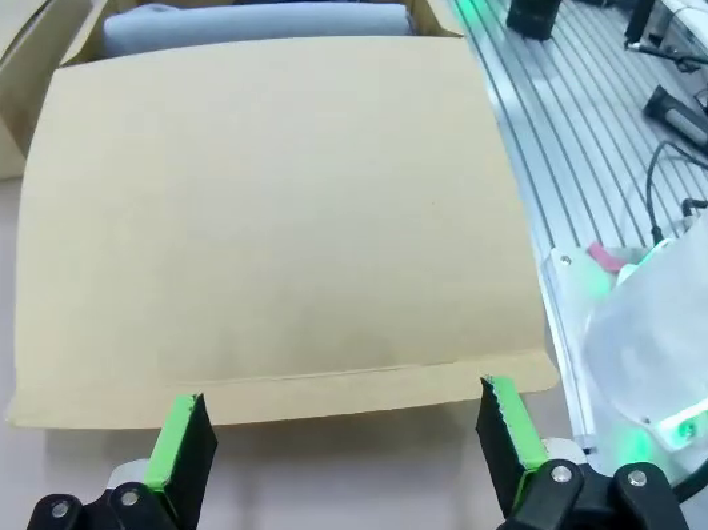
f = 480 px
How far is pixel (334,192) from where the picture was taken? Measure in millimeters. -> It's roughly 212 millimeters from the lens.
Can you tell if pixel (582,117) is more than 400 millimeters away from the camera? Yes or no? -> Yes.
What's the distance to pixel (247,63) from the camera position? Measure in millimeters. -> About 239 millimeters.
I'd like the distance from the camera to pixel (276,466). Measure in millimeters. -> Roughly 209 millimeters.
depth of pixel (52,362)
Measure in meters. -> Pixel (52,362) sits about 0.177 meters away.
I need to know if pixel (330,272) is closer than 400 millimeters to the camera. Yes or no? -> Yes.
